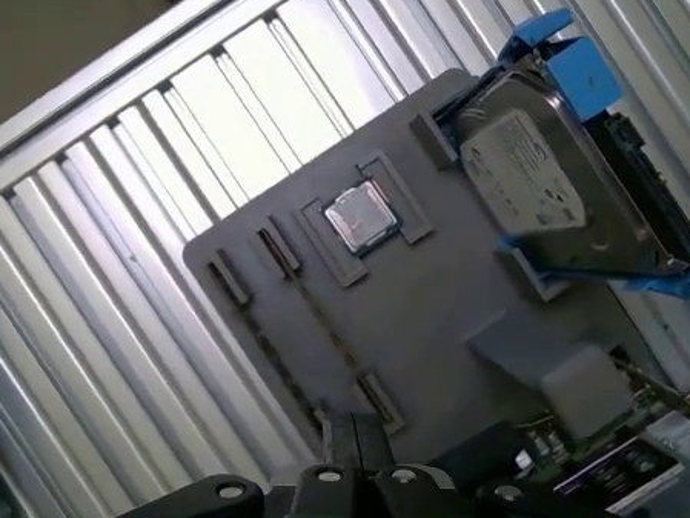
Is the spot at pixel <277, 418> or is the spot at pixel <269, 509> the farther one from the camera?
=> The spot at pixel <277, 418>.
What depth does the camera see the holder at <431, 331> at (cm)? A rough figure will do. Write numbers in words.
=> Thirty-seven centimetres.
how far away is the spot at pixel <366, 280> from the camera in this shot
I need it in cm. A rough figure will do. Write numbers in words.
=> Thirty-seven centimetres.
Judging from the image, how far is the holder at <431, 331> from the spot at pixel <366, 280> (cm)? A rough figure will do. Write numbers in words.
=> Five centimetres.
